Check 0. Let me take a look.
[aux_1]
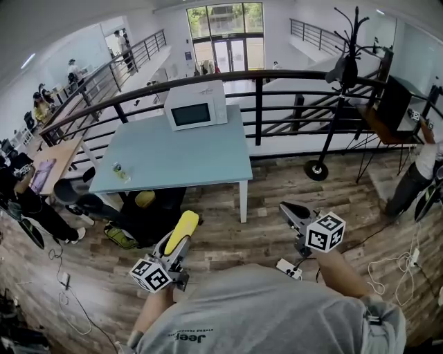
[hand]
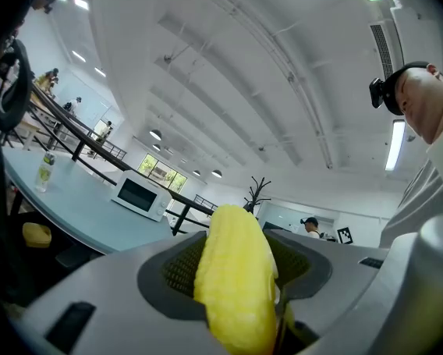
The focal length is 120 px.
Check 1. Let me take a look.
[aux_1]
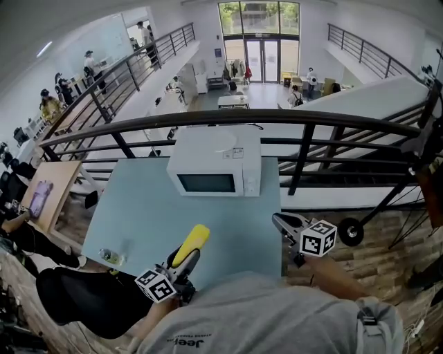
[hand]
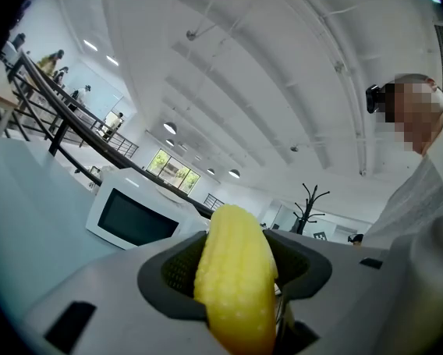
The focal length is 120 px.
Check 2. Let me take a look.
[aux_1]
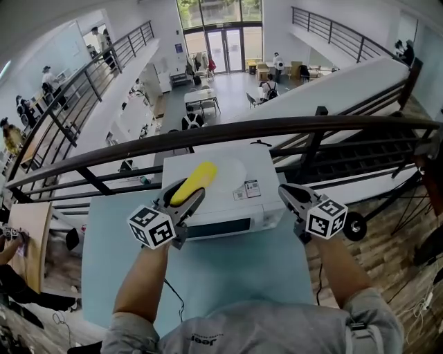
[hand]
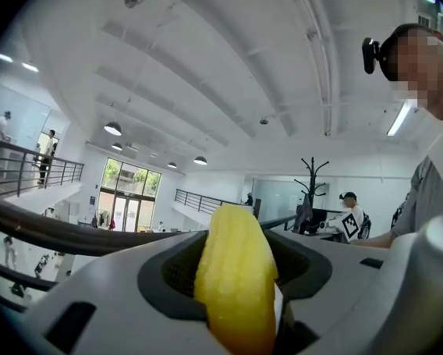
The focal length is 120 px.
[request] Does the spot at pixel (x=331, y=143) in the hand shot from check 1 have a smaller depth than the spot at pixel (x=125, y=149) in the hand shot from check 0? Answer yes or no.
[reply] Yes
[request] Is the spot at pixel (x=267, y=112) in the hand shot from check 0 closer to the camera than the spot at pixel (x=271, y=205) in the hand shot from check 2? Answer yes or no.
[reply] Yes
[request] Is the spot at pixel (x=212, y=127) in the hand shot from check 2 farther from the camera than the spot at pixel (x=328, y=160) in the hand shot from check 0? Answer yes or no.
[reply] Yes
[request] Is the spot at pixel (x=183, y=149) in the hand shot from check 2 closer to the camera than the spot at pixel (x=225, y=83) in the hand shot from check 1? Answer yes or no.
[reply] No
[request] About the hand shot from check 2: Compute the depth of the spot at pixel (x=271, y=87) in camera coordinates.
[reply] About 2.06 meters
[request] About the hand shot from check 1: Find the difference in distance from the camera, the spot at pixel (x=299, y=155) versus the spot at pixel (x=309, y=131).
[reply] About 1.17 meters
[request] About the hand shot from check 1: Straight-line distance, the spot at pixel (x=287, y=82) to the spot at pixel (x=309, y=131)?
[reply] About 1.31 meters
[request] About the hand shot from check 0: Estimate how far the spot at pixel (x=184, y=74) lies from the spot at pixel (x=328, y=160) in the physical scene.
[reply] About 4.71 meters
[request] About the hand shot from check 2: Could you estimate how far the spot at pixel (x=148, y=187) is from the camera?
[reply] About 6.65 meters
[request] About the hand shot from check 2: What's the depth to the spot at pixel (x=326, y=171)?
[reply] About 2.73 meters
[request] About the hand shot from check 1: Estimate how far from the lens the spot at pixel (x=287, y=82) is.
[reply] About 1.71 meters
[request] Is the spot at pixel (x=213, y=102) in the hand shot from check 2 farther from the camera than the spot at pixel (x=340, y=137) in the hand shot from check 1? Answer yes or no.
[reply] Yes
